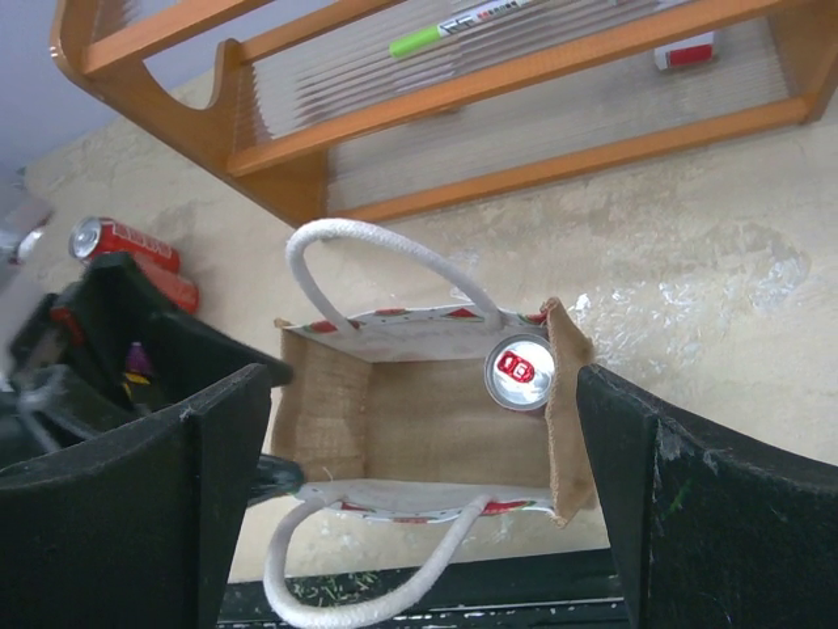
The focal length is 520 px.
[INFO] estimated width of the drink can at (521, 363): 5cm
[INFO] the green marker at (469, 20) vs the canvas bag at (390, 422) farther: the canvas bag
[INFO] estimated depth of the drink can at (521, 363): 34cm
